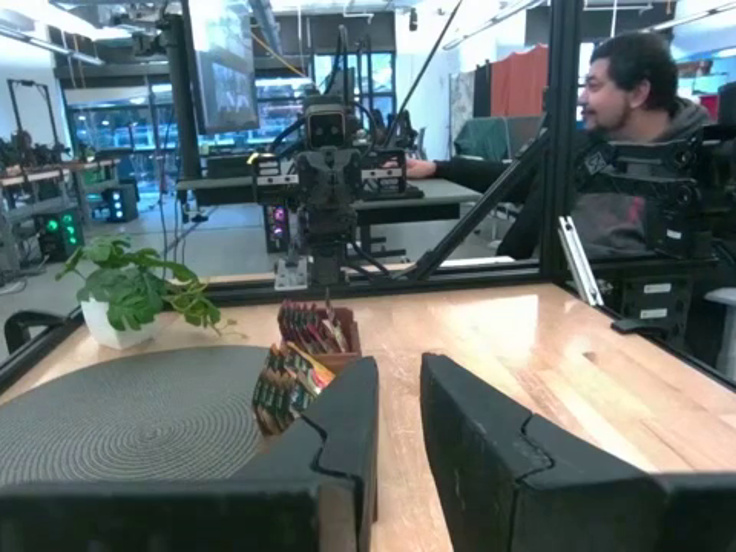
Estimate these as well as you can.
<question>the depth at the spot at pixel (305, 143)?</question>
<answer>588 millimetres.</answer>
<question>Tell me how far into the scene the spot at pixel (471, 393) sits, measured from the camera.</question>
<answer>83 millimetres.</answer>
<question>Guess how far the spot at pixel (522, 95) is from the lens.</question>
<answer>3155 millimetres.</answer>
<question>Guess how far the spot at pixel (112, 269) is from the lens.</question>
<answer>553 millimetres.</answer>
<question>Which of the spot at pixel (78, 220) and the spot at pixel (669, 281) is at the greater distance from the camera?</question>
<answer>The spot at pixel (78, 220).</answer>
